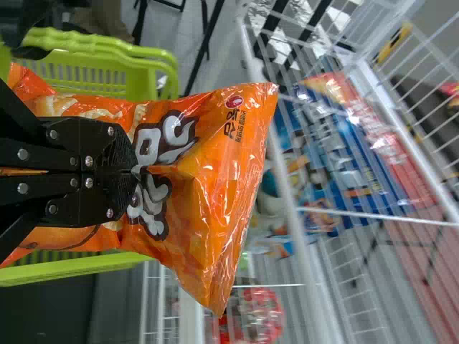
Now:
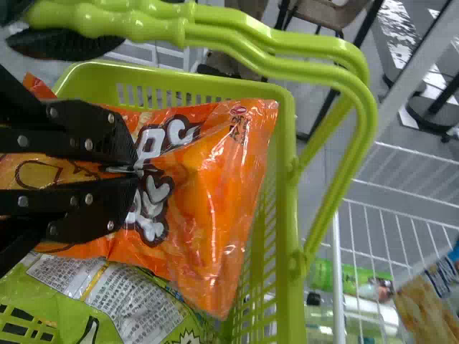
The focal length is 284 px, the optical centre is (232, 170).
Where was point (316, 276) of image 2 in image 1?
hidden
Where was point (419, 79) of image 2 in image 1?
[223, 60]
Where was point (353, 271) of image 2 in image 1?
hidden
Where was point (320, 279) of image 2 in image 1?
hidden
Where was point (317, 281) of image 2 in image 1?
hidden
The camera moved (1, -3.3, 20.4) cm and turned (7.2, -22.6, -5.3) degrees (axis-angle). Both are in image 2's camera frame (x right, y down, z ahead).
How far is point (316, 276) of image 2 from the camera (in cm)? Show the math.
Match in image 1: hidden, so can't triangulate
Depth ≈ 56.7 cm
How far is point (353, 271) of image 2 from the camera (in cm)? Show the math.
Match in image 1: hidden, so can't triangulate
Depth ≈ 57.5 cm
